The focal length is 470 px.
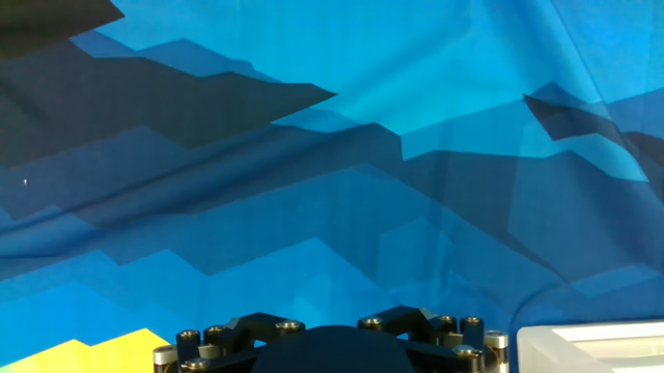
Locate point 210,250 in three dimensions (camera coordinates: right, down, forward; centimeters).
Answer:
(-12.0, 5.4, 44.6)

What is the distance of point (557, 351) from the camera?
0.398m

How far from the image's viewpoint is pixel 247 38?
1.454 feet

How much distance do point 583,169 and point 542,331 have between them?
158mm

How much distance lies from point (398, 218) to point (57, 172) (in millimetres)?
324

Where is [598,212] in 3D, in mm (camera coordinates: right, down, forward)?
(251, 19, 450)

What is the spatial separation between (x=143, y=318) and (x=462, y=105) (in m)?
0.364

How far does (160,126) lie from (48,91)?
0.109 metres

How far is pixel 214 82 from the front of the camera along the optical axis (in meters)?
0.444

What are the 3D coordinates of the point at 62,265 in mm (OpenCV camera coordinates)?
(-257, 68, 442)

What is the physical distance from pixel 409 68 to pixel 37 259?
0.394 meters

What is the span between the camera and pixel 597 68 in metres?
0.445

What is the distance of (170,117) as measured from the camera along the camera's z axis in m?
0.444

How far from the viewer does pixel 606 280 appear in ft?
1.480

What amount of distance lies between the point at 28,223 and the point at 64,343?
0.119m

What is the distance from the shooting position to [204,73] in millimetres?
444

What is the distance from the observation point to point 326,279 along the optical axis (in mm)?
449

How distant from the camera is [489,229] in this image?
450 mm
